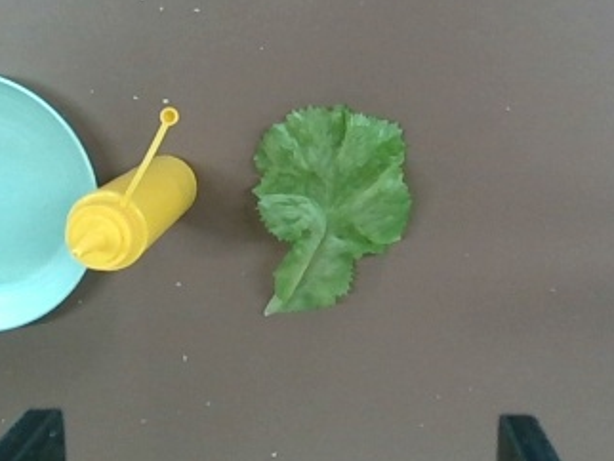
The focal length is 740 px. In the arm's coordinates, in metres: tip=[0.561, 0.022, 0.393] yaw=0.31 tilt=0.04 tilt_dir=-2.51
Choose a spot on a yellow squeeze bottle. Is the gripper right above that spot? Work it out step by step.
Yellow squeeze bottle: at (132, 214)
Going straight down, the gripper lands at: (335, 177)
Error right in the picture: about -0.111 m
Error up in the picture: about 0.000 m
Picture right, in the arm's axes = (cos(yaw), sin(yaw)) = (cos(0.31), sin(0.31)) = (0.952, 0.305)
Picture up, in the arm's axes = (-sin(yaw), cos(yaw)) = (-0.305, 0.952)
Move = error right * picture right + error up * picture up = -0.111 * (0.952, 0.305) + 0.000 * (-0.305, 0.952) = (-0.106, -0.034) m
Goal = tip + move = (0.561, 0.022) + (-0.106, -0.034) = (0.455, -0.012) m
Distance to move = sqrt((-0.106)^2 + (-0.034)^2) = 0.111 m
Lined up (within 0.02 m)? 0.111 >= 0.02, so no
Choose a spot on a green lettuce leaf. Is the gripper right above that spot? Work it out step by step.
Green lettuce leaf: at (332, 199)
Going straight down, the gripper lands at: (335, 177)
Error right in the picture: about -0.003 m
Error up in the picture: about -0.016 m
Picture right, in the arm's axes = (cos(yaw), sin(yaw)) = (cos(0.31), sin(0.31)) = (0.952, 0.305)
Picture up, in the arm's axes = (-sin(yaw), cos(yaw)) = (-0.305, 0.952)
Move = error right * picture right + error up * picture up = -0.003 * (0.952, 0.305) + (-0.016) * (-0.305, 0.952) = (0.002, -0.016) m
Goal = tip + move = (0.561, 0.022) + (0.002, -0.016) = (0.563, 0.006) m
Distance to move = sqrt(0.002^2 + (-0.016)^2) = 0.016 m
Lined up (within 0.02 m)? 0.016 < 0.02, so yes
